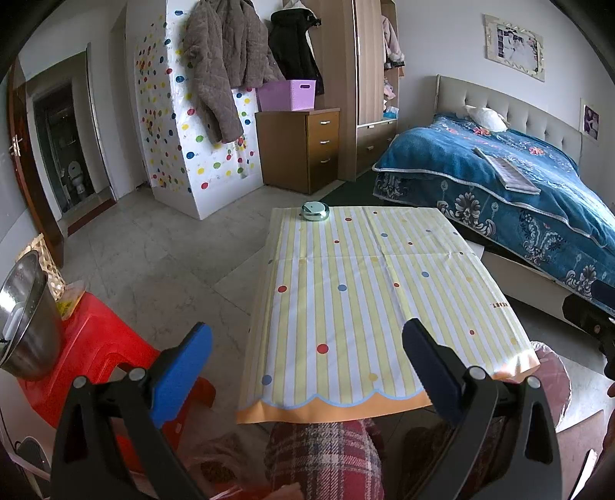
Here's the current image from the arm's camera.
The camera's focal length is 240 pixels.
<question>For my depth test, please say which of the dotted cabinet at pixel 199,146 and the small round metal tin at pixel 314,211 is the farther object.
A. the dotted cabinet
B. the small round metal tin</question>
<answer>A</answer>
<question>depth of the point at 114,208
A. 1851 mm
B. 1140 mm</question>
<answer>A</answer>
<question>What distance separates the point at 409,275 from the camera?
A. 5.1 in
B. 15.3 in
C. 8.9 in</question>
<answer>B</answer>
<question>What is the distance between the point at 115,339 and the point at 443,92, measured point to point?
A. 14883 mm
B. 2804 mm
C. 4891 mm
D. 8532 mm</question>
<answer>B</answer>
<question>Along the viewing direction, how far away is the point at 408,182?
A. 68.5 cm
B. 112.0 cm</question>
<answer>A</answer>
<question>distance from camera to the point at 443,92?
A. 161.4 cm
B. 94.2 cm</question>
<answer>A</answer>
